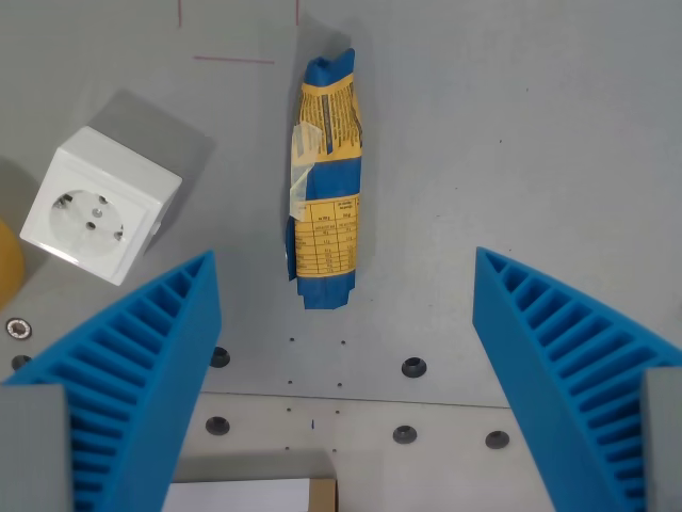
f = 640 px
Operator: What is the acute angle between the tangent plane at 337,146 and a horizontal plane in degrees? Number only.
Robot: 14
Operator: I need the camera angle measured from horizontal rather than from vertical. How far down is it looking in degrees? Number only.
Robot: 65
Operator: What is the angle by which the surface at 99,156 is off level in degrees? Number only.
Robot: 88
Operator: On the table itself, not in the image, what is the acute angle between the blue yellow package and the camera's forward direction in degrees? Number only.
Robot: 3
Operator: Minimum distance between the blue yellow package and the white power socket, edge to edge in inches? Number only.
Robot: 2.6
